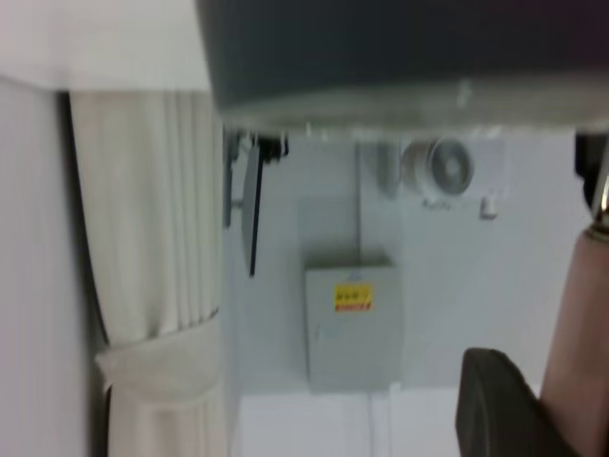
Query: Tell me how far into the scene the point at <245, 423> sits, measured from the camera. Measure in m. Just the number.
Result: 3.304
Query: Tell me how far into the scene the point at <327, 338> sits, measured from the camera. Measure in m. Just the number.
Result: 3.199
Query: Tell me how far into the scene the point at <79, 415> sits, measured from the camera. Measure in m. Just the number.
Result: 0.729
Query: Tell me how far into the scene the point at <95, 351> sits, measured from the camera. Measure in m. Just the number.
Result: 0.781
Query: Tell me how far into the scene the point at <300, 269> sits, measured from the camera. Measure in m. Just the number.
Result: 3.185
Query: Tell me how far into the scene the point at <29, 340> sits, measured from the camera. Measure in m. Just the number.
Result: 0.599
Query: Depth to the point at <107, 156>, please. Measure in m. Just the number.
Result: 0.686
